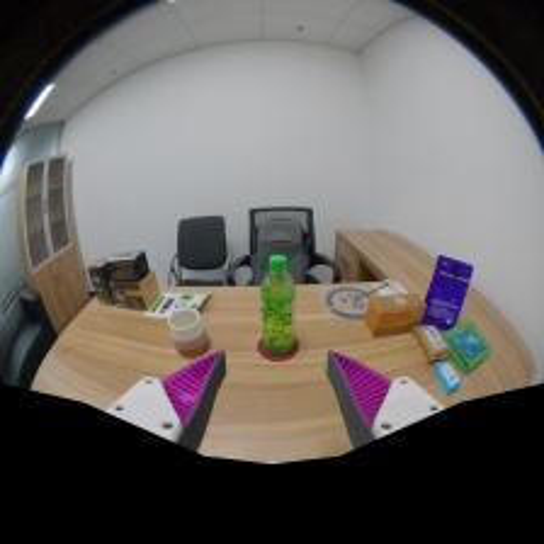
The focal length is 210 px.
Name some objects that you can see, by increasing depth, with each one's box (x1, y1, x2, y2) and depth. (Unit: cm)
1. brown snack packet: [413, 325, 452, 364], 36.8 cm
2. green plastic bottle: [260, 255, 296, 355], 36.9 cm
3. white and pink cup: [168, 308, 211, 357], 38.0 cm
4. purple pouch: [420, 255, 474, 330], 40.1 cm
5. orange cardboard box: [364, 294, 425, 335], 41.8 cm
6. black box: [104, 250, 148, 282], 50.1 cm
7. black box: [87, 257, 109, 289], 51.1 cm
8. black box: [109, 272, 160, 311], 53.2 cm
9. black box: [95, 287, 114, 306], 54.8 cm
10. wooden cabinet: [335, 231, 381, 282], 111.7 cm
11. black office chair: [226, 206, 342, 284], 122.2 cm
12. black office chair: [168, 216, 228, 287], 146.2 cm

